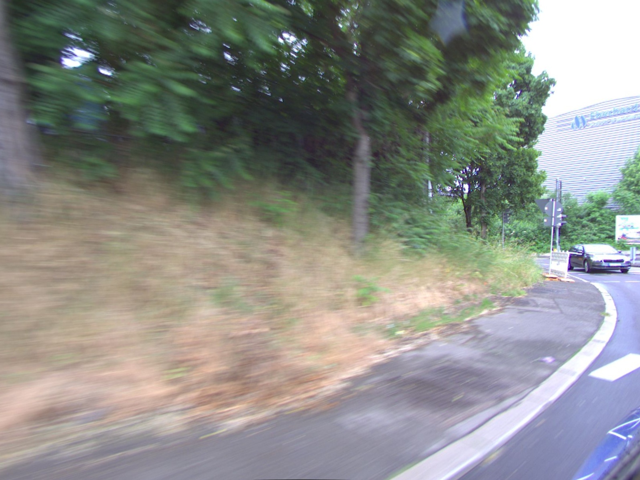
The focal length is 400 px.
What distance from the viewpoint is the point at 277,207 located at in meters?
6.99

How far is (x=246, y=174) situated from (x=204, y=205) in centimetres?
104

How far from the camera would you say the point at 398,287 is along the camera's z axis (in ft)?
23.1

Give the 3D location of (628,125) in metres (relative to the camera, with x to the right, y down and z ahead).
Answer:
(36.93, -13.18, 49.15)

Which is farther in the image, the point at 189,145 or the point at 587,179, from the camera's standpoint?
the point at 587,179

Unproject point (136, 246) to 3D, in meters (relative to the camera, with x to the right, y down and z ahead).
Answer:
(-2.27, 0.07, 4.80)

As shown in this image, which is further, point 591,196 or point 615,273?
point 591,196

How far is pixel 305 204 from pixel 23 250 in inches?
181

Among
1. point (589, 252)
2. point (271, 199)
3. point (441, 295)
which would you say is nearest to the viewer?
point (271, 199)

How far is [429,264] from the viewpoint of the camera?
7.79m

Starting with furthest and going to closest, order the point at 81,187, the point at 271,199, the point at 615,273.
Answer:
the point at 615,273 → the point at 271,199 → the point at 81,187

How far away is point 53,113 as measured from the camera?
459cm

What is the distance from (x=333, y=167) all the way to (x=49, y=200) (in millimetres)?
6470

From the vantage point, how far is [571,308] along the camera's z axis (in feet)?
28.6

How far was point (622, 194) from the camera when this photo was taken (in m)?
44.0

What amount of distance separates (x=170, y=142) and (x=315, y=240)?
9.97 ft

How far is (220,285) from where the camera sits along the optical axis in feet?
16.5

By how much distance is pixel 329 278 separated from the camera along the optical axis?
20.1 feet

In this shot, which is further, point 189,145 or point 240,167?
point 240,167

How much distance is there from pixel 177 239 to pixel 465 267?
22.8ft

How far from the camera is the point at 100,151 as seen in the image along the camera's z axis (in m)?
5.69

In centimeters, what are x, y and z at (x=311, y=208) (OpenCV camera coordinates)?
(-18, -59, 768)

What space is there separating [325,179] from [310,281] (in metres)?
4.28
